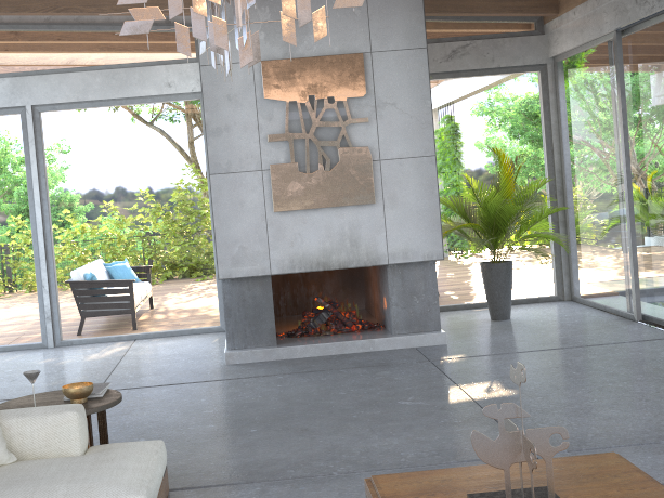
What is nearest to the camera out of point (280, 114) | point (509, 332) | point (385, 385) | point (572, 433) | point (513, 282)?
point (572, 433)

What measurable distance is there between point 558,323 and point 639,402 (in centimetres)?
333

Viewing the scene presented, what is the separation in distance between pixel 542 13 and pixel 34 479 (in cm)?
781

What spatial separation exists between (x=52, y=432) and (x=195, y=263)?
235 inches

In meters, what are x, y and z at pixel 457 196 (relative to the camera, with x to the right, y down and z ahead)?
(1.41, -0.59, 10.90)

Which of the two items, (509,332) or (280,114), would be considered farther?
(509,332)

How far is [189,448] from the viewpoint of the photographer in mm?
5851

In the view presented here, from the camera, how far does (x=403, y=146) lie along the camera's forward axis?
28.4 feet

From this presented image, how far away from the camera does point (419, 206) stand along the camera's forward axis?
342 inches

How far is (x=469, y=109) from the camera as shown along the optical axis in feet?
35.6

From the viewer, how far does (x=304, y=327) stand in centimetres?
925

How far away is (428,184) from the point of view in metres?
8.69

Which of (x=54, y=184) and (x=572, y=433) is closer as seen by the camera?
(x=572, y=433)

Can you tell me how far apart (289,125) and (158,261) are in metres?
2.90

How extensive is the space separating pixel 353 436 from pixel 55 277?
5.72m

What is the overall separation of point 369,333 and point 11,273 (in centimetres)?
420

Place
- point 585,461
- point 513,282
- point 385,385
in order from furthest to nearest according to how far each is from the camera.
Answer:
point 513,282 > point 385,385 > point 585,461

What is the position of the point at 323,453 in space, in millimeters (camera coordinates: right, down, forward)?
(-52, 1169, 5542)

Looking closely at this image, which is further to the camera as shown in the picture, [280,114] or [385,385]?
[280,114]

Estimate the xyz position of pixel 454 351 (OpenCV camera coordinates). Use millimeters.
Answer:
(1057, 885, 8419)

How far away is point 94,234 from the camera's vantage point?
10.5 m

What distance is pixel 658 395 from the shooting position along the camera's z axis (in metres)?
6.31

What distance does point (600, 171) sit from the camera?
385 inches
